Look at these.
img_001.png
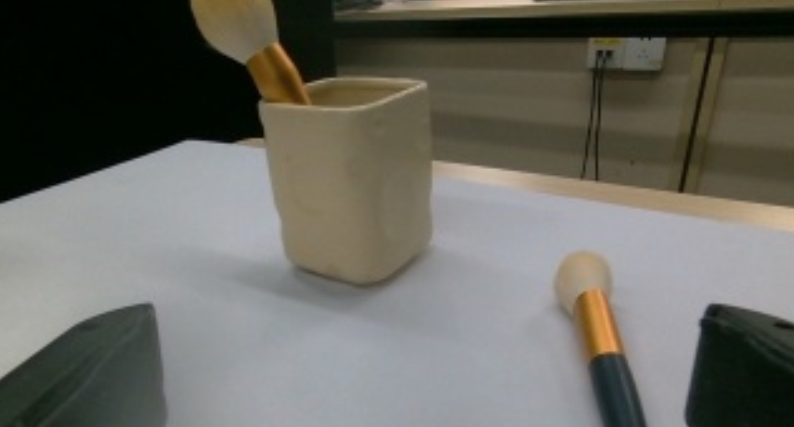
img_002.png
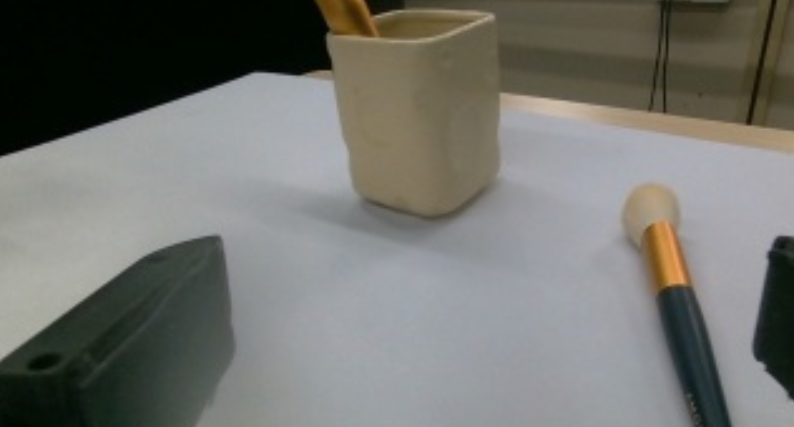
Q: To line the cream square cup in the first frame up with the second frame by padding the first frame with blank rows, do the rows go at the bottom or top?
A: Bottom.
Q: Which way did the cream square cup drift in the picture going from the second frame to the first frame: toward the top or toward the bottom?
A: Toward the bottom.
